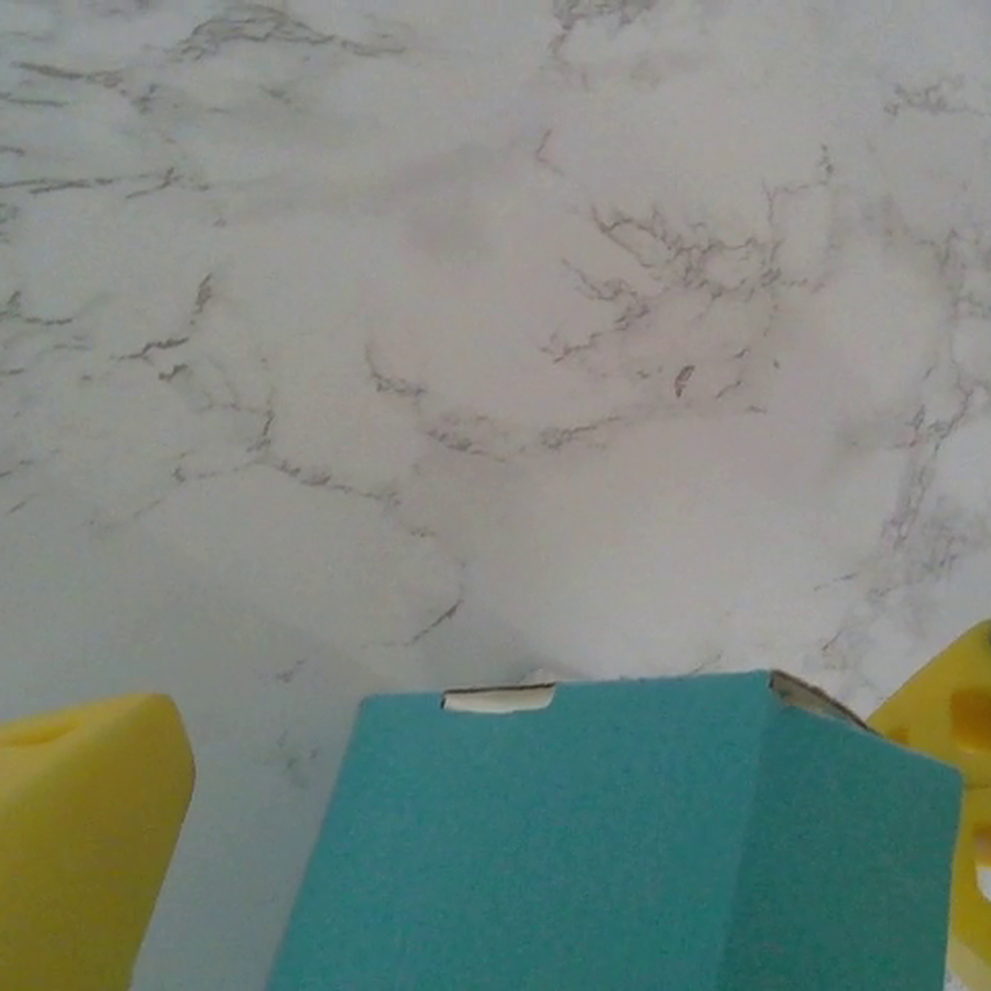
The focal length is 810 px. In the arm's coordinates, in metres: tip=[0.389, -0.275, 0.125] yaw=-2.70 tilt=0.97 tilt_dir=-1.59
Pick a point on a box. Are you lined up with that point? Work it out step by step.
Box: at (610, 847)
Where the gripper would land if lowered vertically: (337, 745)
Offset right in the picture ≈ 0.004 m
Offset up in the picture ≈ -0.012 m
Picture right, in the arm's axes = (cos(yaw), sin(yaw)) = (cos(-2.70), sin(-2.70)) = (-0.904, -0.427)
Picture up, in the arm's axes = (-sin(yaw), cos(yaw)) = (0.427, -0.904)
Move = offset right * picture right + offset up * picture up = 0.004 * (-0.904, -0.427) + (-0.012) * (0.427, -0.904) = (-0.009, 0.009) m
Target = tip + move = (0.389, -0.275) + (-0.009, 0.009) = (0.380, -0.266) m
Distance to move = sqrt((-0.009)^2 + 0.009^2) = 0.013 m
Lined up (within 0.02 m)? 0.013 < 0.02, so yes
